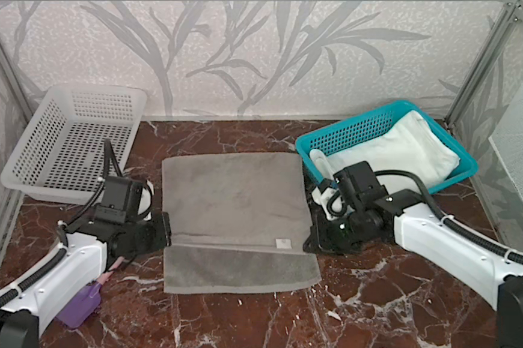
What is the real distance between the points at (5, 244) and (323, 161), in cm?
76.0
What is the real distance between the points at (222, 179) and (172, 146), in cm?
18.5
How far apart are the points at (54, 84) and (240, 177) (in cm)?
56.5
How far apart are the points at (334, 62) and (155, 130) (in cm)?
51.7
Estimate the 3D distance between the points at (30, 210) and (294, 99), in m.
0.75
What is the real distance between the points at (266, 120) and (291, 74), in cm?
15.3
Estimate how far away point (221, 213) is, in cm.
103.0
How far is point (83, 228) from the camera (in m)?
0.66
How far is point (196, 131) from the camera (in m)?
1.23
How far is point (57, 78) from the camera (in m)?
1.18
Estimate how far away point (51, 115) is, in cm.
116.6
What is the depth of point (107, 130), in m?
1.22
